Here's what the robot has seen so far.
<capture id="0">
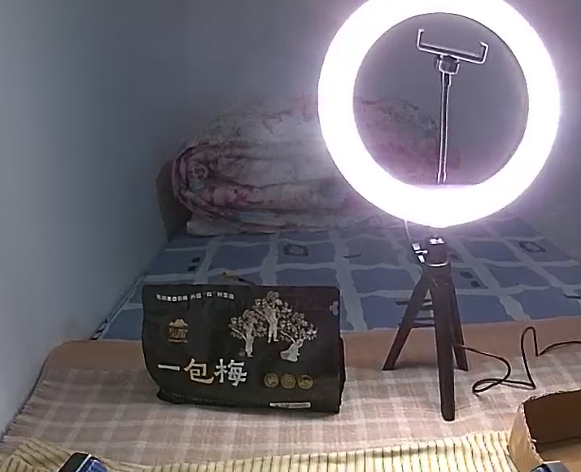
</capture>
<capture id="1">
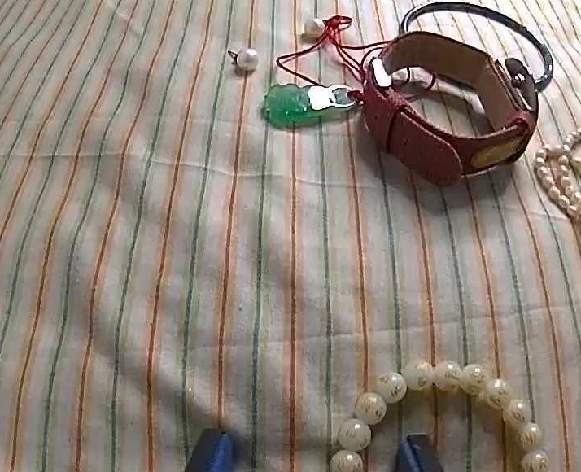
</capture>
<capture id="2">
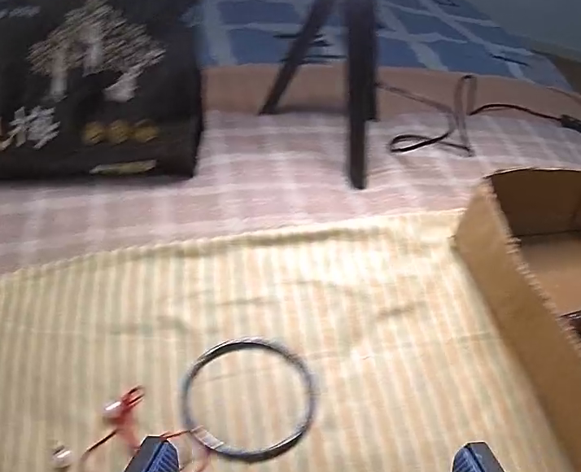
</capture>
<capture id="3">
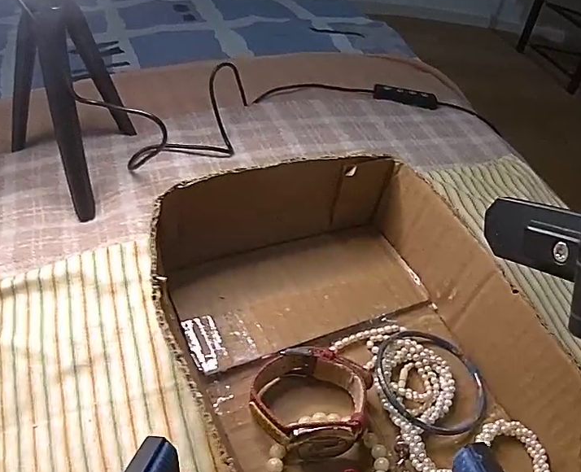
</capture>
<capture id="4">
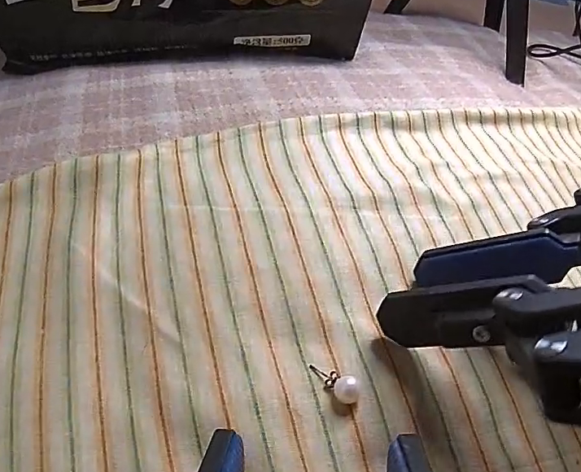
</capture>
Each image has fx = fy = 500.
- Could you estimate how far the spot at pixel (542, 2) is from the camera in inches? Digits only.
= 20.7
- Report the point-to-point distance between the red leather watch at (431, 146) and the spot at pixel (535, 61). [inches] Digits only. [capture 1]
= 4.1
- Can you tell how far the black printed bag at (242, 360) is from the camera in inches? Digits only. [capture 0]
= 22.0
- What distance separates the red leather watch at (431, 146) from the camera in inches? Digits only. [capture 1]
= 5.8
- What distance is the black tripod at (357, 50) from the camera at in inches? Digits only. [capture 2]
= 14.4
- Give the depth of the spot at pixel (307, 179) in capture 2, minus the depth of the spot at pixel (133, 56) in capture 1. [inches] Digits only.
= 8.2
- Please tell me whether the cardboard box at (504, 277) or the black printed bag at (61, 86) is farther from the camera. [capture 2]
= black printed bag
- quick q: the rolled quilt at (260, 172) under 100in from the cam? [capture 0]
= yes
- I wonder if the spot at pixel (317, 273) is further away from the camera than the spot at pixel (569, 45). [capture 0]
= no
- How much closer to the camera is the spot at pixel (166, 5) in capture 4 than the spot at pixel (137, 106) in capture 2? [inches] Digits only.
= 3.0
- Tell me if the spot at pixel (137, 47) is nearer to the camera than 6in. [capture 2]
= no
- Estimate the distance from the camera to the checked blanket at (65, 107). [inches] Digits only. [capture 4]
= 9.6
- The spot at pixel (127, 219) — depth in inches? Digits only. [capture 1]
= 5.7
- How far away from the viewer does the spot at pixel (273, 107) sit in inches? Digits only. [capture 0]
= 51.6
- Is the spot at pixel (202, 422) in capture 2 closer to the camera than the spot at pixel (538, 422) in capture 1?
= no
